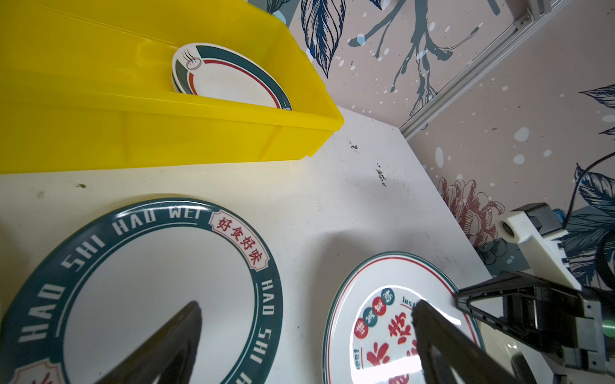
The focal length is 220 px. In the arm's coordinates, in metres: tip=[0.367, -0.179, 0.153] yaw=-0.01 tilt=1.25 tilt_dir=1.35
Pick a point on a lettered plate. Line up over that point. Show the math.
Lettered plate: at (165, 252)
Spot straight below the gripper: (217, 351)
Offset right in the picture ≈ -0.064 m
Offset up in the picture ≈ 0.065 m
Picture right, in the arm's axes = (cos(yaw), sin(yaw)) = (cos(-0.01), sin(-0.01)) = (1.000, -0.010)
Picture up, in the arm's axes = (-sin(yaw), cos(yaw)) = (0.010, 1.000)
Move = offset right × picture right + offset up × picture up = -0.064 × (1.000, -0.010) + 0.065 × (0.010, 1.000) = (-0.063, 0.066) m
Target = tip + move = (0.367, -0.179) + (-0.063, 0.066) = (0.304, -0.113) m
Distance to move = √((-0.063)² + 0.066²) = 0.091 m
Lined up already (within 0.02 m)? 0.091 ≥ 0.02, so no
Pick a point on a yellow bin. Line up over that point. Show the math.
Yellow bin: at (93, 108)
Spot straight below the gripper: (217, 351)
Offset right in the picture ≈ -0.137 m
Offset up in the picture ≈ 0.116 m
Picture right, in the arm's axes = (cos(yaw), sin(yaw)) = (cos(-0.01), sin(-0.01)) = (1.000, -0.010)
Picture up, in the arm's axes = (-sin(yaw), cos(yaw)) = (0.010, 1.000)
Move = offset right × picture right + offset up × picture up = -0.137 × (1.000, -0.010) + 0.116 × (0.010, 1.000) = (-0.136, 0.117) m
Target = tip + move = (0.367, -0.179) + (-0.136, 0.117) = (0.231, -0.062) m
Distance to move = √((-0.136)² + 0.117²) = 0.179 m
Lined up already (within 0.02 m)? 0.179 ≥ 0.02, so no
